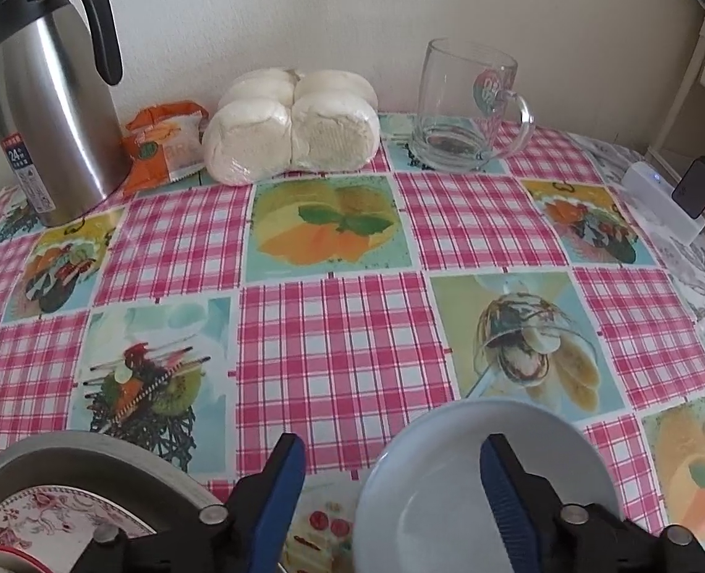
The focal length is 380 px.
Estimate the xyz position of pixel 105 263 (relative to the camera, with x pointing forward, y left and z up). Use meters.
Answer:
(0.266, 0.204, 0.027)

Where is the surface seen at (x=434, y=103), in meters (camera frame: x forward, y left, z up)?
(0.307, -0.068, 0.166)

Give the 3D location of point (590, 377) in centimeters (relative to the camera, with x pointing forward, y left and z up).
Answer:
(20.7, -15.4, -5.5)

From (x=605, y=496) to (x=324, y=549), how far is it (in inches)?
5.17

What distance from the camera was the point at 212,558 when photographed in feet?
0.186

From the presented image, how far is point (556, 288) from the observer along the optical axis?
252 millimetres

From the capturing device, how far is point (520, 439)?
14.4 centimetres

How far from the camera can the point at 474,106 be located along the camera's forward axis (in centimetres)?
29.1

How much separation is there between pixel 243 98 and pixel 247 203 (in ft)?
0.307

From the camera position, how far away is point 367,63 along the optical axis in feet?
1.327

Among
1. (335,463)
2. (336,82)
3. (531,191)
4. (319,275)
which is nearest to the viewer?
(335,463)

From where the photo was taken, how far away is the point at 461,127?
0.319 m

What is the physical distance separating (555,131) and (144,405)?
53.0 centimetres

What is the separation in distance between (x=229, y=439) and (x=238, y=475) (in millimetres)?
21

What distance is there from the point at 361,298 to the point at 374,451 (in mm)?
98

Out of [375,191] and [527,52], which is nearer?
[375,191]

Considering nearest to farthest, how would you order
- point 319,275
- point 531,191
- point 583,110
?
point 319,275 < point 531,191 < point 583,110

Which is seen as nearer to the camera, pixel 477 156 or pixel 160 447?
pixel 160 447

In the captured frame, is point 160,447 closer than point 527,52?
Yes

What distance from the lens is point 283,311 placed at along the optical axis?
237 mm

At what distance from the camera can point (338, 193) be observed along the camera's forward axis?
0.309 metres

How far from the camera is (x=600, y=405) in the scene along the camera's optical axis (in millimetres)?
194

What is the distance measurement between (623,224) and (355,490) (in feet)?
1.161
